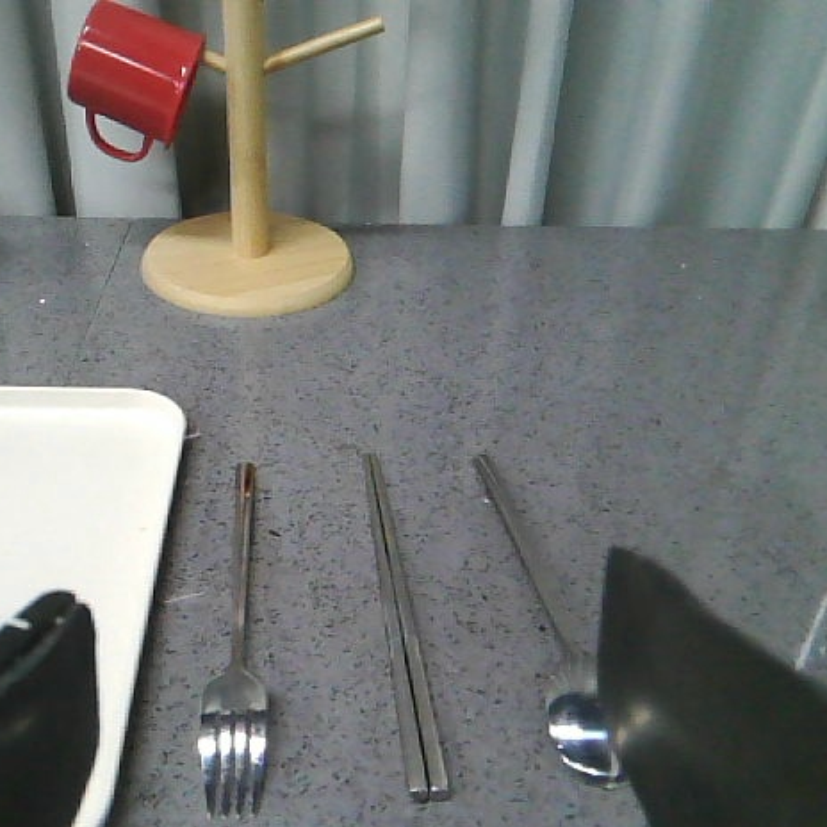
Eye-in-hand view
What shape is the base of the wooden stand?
The base of the wooden stand is a flat, round disc.
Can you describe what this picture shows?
A fork, a pair of chopsticks and a spoon lie on a speckled grey surface beside a white tray, with a red mug hanging on a wooden stand behind them.
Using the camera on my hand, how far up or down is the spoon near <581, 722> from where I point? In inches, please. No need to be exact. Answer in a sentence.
According to the wrist camera, the spoon near <581, 722> sits relative to the claw's center line at 6 inches down.
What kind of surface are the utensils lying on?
A speckled grey countertop
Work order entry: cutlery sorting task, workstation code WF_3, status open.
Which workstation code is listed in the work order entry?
WF_3
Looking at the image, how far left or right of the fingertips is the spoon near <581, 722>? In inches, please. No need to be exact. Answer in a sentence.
For the fingers to line up with the spoon near <581, 722>, the hand should shift 3 inches right.
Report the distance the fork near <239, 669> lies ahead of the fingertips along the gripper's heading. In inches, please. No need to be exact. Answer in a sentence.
The along-axis distance from the fingertips to the fork near <239, 669> works out to 7 inches.
